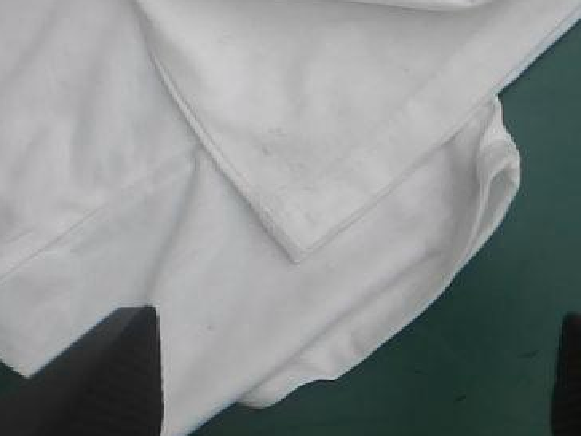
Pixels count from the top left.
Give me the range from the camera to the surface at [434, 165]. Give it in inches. 12 inches
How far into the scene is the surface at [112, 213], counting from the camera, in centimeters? 34 centimeters
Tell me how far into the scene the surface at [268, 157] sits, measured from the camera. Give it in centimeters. 33 centimeters
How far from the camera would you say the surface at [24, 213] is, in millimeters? 344 millimeters
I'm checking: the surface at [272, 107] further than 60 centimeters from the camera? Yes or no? no
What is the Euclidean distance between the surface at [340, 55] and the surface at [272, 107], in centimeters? 4 centimeters
